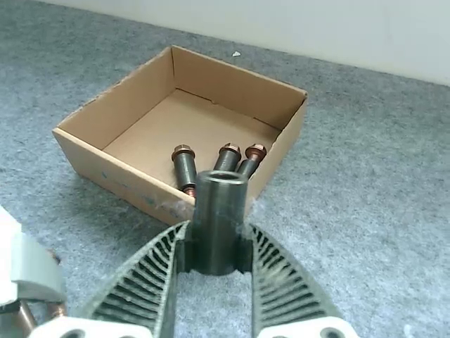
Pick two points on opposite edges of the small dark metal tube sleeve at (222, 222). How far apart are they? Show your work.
Real size ≈ 1.8 cm
Opposite edges: (192, 220), (243, 225)
Size in pixels = √((243 − 192)² + (225 − 220)²) = 51 px
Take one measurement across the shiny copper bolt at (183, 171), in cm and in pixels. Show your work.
Real size ≈ 1.7 cm
Opposite edges: (175, 172), (195, 170)
Size in pixels = √((195 − 175)² + (172 − 170)²) = 20 px
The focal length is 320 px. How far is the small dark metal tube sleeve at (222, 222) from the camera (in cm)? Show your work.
Depth = focal length × real size / size in pixels = 320 × 1.8 / 51 = 11.3 cm
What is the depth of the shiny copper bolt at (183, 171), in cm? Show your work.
Depth = focal length × real size / size in pixels = 320 × 1.7 / 20 = 27.2 cm
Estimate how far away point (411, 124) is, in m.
0.335
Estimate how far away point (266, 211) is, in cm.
26.0
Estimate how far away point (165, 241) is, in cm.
11.0
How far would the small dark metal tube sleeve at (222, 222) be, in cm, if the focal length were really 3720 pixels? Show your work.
Depth = focal length × real size / size in pixels = 3720 × 1.8 / 51 = 131.3 cm
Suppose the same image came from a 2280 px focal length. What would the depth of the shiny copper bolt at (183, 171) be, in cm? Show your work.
Depth = focal length × real size / size in pixels = 2280 × 1.7 / 20 = 193.8 cm
